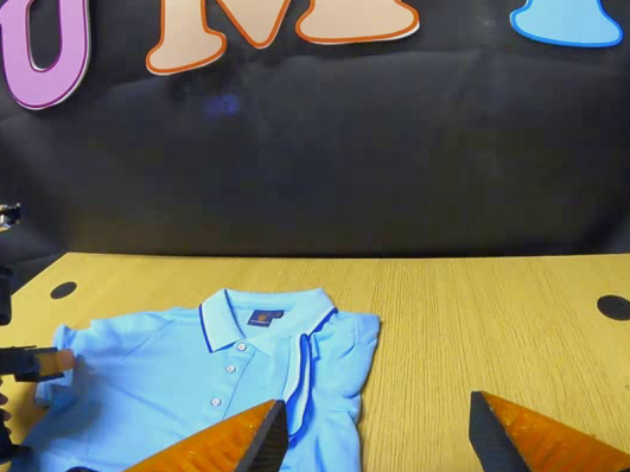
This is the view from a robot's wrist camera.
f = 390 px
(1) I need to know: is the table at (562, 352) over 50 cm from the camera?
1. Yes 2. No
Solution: 2
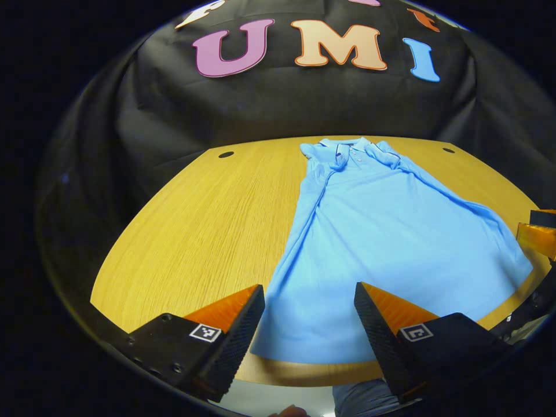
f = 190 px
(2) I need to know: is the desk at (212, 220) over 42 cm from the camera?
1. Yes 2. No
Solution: 2
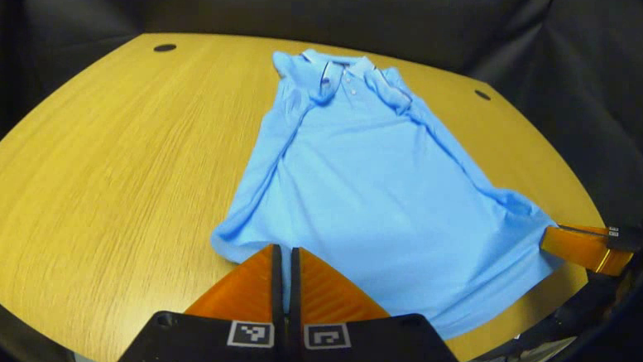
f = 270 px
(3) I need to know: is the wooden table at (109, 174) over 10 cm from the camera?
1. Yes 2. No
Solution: 1
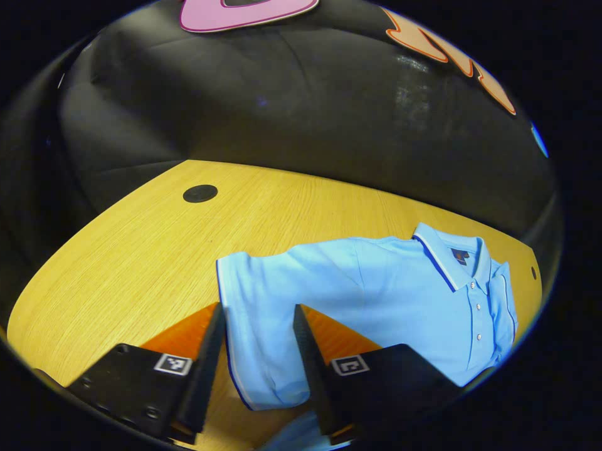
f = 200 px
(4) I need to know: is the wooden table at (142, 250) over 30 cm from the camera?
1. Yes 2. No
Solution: 2
